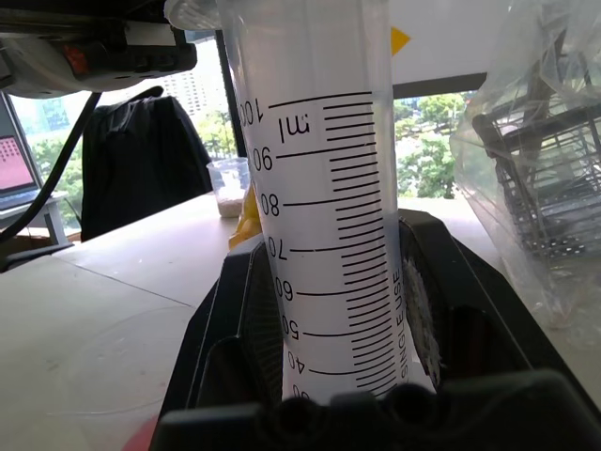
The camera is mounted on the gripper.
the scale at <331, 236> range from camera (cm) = 8
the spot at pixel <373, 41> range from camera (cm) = 7
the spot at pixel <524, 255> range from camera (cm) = 30
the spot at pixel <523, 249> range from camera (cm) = 30
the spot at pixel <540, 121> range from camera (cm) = 27
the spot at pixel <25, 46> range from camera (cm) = 16
